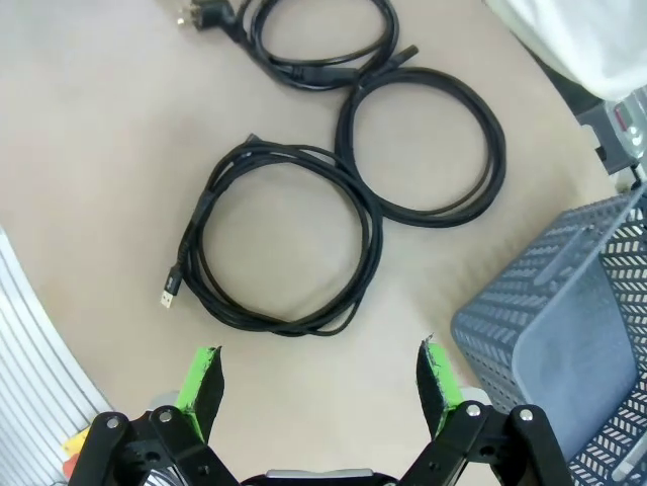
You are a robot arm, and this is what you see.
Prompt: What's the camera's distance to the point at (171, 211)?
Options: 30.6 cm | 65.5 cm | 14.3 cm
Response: 30.6 cm

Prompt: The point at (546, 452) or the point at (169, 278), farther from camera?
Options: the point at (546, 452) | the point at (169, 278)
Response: the point at (169, 278)

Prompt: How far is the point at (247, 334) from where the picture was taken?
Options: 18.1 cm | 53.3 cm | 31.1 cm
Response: 31.1 cm

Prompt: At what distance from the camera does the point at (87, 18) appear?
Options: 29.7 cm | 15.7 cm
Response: 29.7 cm

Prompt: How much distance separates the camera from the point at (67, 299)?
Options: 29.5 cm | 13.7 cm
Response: 29.5 cm

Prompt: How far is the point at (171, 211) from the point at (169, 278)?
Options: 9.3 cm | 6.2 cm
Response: 6.2 cm

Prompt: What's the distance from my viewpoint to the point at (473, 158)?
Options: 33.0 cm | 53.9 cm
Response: 33.0 cm

